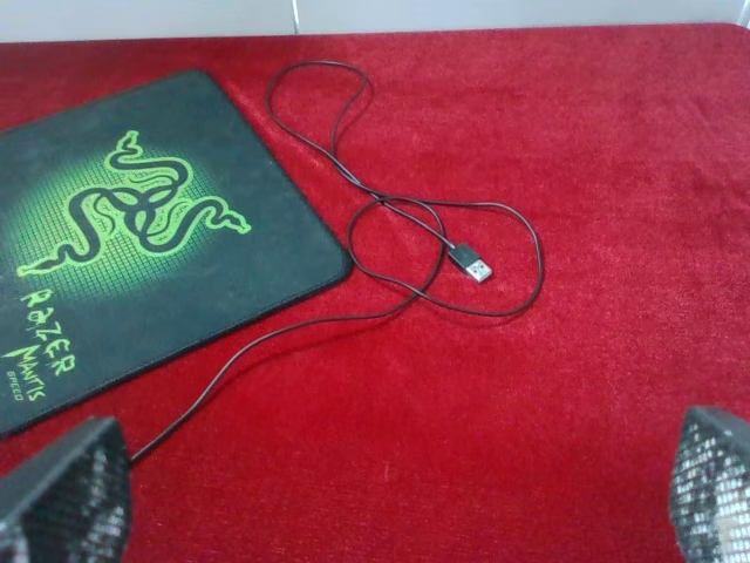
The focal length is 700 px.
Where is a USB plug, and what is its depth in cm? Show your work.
Location: (464, 257)
Edge pixels: (454, 247), (485, 278)
Size in the image = √((485 − 454)² + (278 − 247)²) = 44 px
Physical size ≈ 3.0 cm
Depth = focal length × physical size ÷ size in the image = 700 × 3.0 ÷ 44 = 47.7 cm
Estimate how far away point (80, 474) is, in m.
0.101
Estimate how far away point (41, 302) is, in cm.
45.9
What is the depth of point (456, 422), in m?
0.393
